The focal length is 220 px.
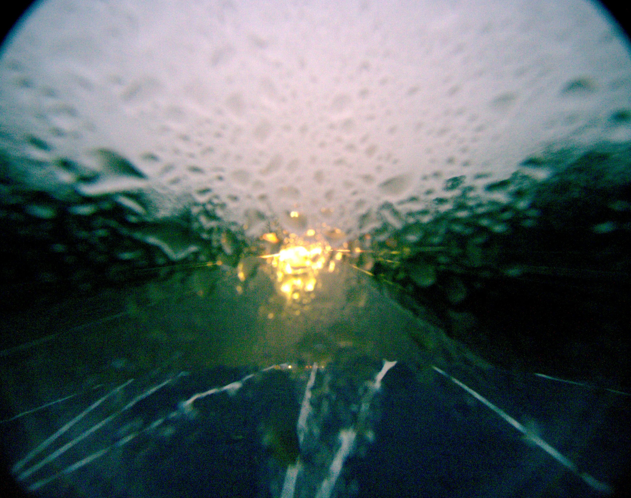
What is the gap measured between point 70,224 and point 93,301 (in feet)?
69.0

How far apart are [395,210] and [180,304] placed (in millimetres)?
56207

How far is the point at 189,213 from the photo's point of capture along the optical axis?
62601 mm

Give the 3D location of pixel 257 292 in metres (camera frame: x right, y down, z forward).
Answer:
(-2.41, 1.67, 9.00)

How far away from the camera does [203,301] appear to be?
760cm

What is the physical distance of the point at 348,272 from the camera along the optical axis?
14924 mm

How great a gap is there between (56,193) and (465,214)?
6583cm

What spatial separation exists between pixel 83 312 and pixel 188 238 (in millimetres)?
43320

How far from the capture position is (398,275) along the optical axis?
10.8 m

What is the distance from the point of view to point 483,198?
160 ft

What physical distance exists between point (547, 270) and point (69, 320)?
434 inches

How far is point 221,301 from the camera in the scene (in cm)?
761

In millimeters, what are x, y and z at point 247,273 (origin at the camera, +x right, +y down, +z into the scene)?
(-5201, 1663, 16586)

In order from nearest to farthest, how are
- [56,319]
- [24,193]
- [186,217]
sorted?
[56,319] < [24,193] < [186,217]

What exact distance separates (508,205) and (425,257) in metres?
59.3

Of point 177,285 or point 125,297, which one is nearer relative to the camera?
point 125,297

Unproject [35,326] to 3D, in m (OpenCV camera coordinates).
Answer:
(-6.99, 1.86, 5.50)

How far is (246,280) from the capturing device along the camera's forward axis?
12.7 m

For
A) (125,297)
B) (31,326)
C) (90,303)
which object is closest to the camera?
(31,326)

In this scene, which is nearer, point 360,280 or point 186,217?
point 360,280

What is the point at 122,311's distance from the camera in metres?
6.80

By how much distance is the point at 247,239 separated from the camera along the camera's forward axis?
251 feet

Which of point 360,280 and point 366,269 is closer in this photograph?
point 360,280
